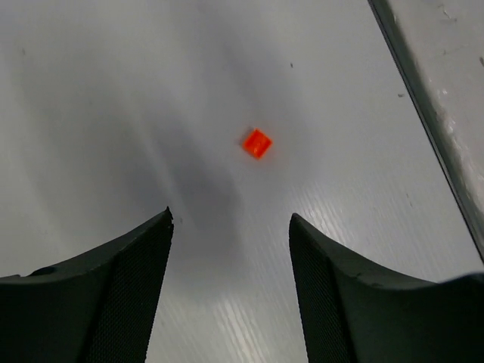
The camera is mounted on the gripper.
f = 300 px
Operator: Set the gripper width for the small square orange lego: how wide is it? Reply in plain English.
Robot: Probably around 16 mm.
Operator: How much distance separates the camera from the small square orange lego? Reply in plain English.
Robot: The camera is 209 mm from the small square orange lego.
